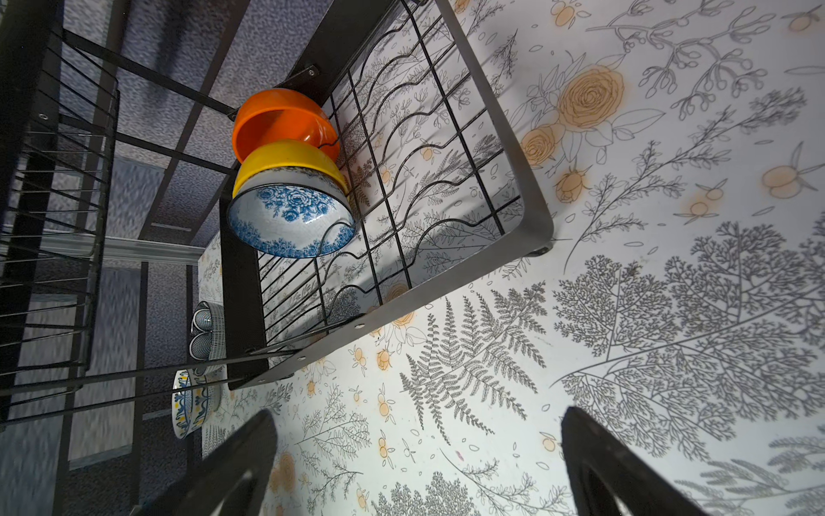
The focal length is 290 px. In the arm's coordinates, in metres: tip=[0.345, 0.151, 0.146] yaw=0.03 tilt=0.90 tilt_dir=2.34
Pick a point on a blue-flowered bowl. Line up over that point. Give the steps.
Blue-flowered bowl: at (290, 218)
Where the gripper would land: (546, 364)
Offset right in the image ≈ -0.262 m
Offset up in the image ≈ 0.132 m
Image right, in the arm's axes = (cos(yaw), sin(yaw)) = (cos(0.03), sin(0.03)) = (1.000, 0.030)
Image up, in the arm's axes = (-sin(yaw), cos(yaw)) = (-0.030, 1.000)
Move = offset right · image right + offset up · image up = -0.262 · (1.000, 0.030) + 0.132 · (-0.030, 1.000) = (-0.266, 0.124) m
Goal = tip + move = (0.345, 0.151) + (-0.266, 0.124) = (0.079, 0.275) m
Length of the move = √((-0.266)² + 0.124²) = 0.293 m
Lined up to begin with (within 0.02 m)? 0.293 ≥ 0.02, so no
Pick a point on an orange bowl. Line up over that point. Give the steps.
Orange bowl: at (286, 118)
Where the gripper would land: (546, 364)
Offset right in the image ≈ -0.255 m
Offset up in the image ≈ 0.240 m
Image right, in the arm's axes = (cos(yaw), sin(yaw)) = (cos(0.03), sin(0.03)) = (1.000, 0.030)
Image up, in the arm's axes = (-sin(yaw), cos(yaw)) = (-0.030, 1.000)
Move = offset right · image right + offset up · image up = -0.255 · (1.000, 0.030) + 0.240 · (-0.030, 1.000) = (-0.262, 0.232) m
Goal = tip + move = (0.345, 0.151) + (-0.262, 0.232) = (0.083, 0.383) m
Length of the move = √((-0.262)² + 0.232²) = 0.350 m
Lined up to begin with (within 0.02 m)? 0.350 ≥ 0.02, so no
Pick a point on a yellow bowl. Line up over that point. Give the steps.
Yellow bowl: at (290, 158)
Where the gripper would land: (546, 364)
Offset right in the image ≈ -0.185 m
Offset up in the image ≈ 0.162 m
Image right, in the arm's axes = (cos(yaw), sin(yaw)) = (cos(0.03), sin(0.03)) = (1.000, 0.030)
Image up, in the arm's axes = (-sin(yaw), cos(yaw)) = (-0.030, 1.000)
Move = offset right · image right + offset up · image up = -0.185 · (1.000, 0.030) + 0.162 · (-0.030, 1.000) = (-0.190, 0.156) m
Goal = tip + move = (0.345, 0.151) + (-0.190, 0.156) = (0.155, 0.307) m
Length of the move = √((-0.190)² + 0.156²) = 0.246 m
Lined up to begin with (within 0.02 m)? 0.246 ≥ 0.02, so no
